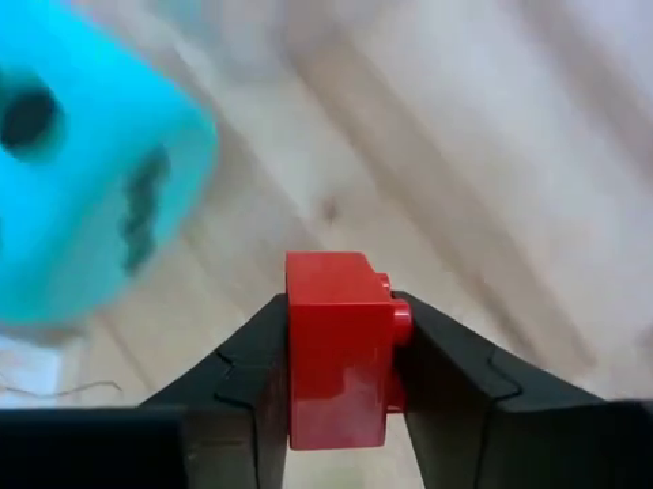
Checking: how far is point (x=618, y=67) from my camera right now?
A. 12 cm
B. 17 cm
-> B
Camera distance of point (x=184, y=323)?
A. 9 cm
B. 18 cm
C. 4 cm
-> B
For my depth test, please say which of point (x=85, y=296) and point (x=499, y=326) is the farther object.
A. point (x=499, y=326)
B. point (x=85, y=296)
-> A
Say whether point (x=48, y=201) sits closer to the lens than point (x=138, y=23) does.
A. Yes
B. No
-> A
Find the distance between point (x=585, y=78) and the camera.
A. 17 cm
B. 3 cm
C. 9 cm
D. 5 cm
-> A
